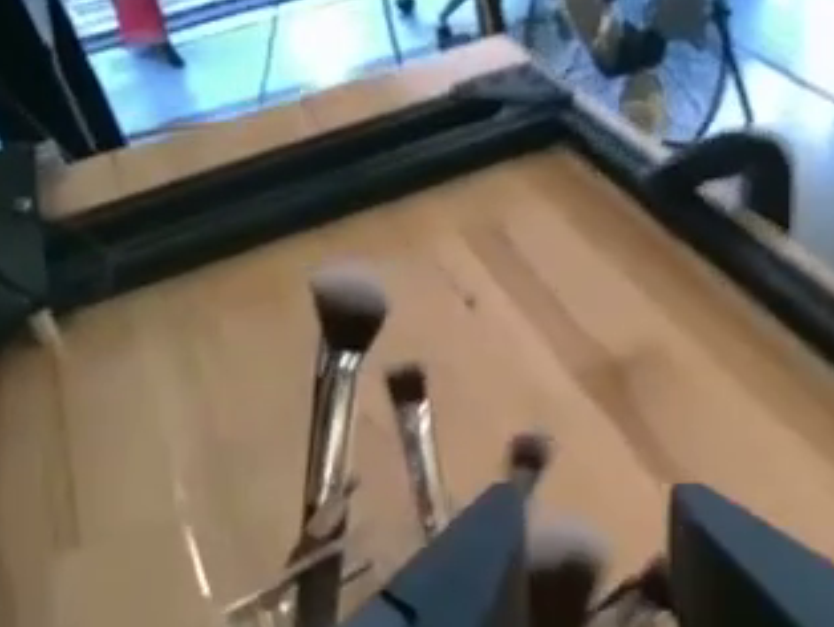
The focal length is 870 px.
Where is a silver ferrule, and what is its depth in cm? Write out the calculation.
Location: (338, 367)
Edge pixels: (323, 502), (341, 351)
Apparent size = √((341 - 323)² + (502 - 351)²) = 152 px
Real size ≈ 4.4 cm
Distance = focal length · real size / apparent size = 870 · 4.4 / 152 = 25.2 cm
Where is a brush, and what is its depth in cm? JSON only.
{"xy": [349, 298], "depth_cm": 24.4}
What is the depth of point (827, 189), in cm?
201.8
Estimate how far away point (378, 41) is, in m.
2.83
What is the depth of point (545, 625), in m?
0.16
